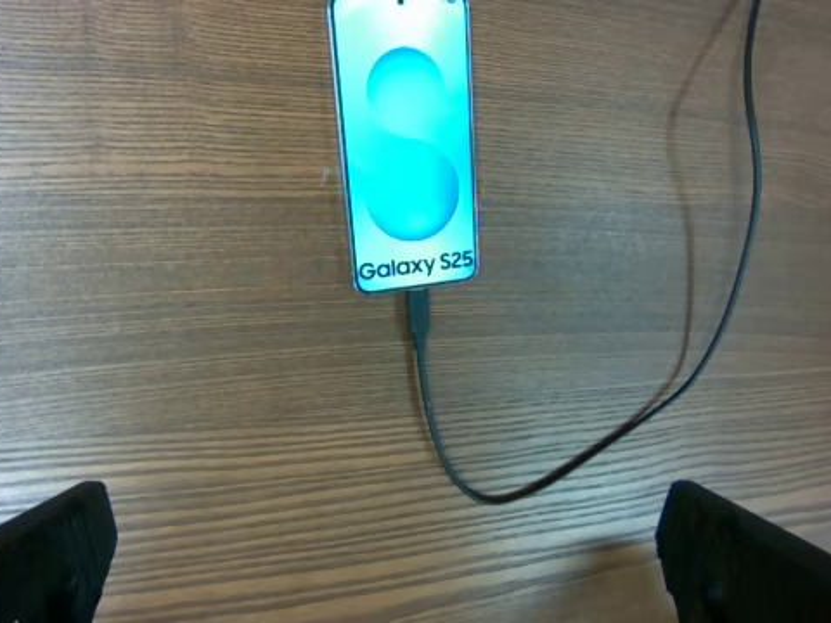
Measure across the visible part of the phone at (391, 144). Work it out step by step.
Physical size: about 6.9 cm
Endpoints: (342, 147), (474, 141)
Apparent size = sqrt((474 - 342)^2 + (147 - 141)^2) = 132 px
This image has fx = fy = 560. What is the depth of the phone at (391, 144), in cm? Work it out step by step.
Depth = focal length * physical size / apparent size = 560 * 6.9 / 132 = 29.3 cm
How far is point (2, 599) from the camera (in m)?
0.069
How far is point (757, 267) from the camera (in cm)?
38.3
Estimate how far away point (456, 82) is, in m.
0.284
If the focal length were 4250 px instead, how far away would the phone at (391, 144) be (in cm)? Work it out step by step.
Depth = focal length * physical size / apparent size = 4250 * 6.9 / 132 = 222.2 cm
